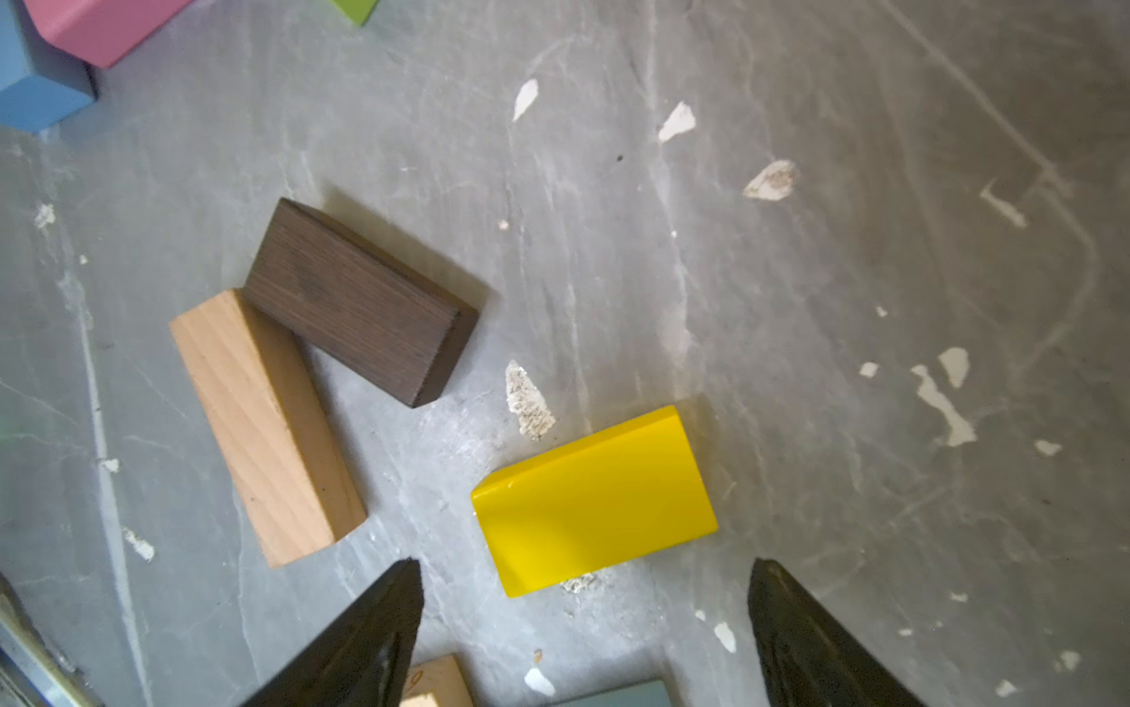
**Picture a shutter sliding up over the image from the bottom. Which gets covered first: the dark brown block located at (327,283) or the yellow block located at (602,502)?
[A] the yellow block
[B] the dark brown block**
A

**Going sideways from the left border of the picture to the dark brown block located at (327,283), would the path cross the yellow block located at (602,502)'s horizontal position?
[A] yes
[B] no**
B

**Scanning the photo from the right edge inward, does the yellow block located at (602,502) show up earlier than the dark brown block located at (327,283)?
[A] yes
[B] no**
A

